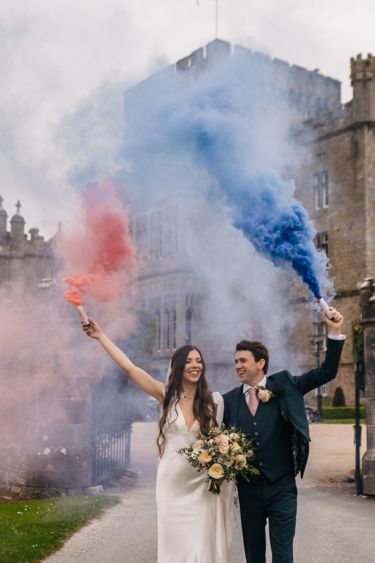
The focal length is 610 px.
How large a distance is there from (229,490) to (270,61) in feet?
34.0

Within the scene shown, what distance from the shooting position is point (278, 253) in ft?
26.5

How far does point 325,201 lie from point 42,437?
24114 mm

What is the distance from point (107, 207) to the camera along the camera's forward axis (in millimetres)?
10984

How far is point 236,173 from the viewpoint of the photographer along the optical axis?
966 centimetres

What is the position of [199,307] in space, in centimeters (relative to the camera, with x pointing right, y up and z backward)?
(49, -105, -2404)

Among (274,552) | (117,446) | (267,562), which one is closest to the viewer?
(274,552)

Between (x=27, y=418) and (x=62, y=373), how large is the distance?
3.37 feet

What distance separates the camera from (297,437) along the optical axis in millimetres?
4365

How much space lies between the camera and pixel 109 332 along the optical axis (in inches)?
507

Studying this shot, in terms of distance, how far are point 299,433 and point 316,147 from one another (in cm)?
2863

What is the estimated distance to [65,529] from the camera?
25.5 ft

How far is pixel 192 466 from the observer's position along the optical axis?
14.6 ft

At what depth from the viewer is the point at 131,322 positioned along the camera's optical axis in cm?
1353

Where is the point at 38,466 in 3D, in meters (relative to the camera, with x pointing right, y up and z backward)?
(-2.63, -3.25, -10.51)

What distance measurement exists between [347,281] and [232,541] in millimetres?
23988

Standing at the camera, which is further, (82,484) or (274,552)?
(82,484)

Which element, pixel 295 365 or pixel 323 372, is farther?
pixel 295 365

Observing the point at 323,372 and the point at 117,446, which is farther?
the point at 117,446

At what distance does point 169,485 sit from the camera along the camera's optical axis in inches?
176

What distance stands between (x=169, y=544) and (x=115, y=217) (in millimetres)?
7420

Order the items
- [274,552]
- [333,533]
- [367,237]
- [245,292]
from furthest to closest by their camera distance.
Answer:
[367,237], [245,292], [333,533], [274,552]

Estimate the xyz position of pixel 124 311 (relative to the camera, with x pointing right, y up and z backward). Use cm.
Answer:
(-138, -67, -1331)
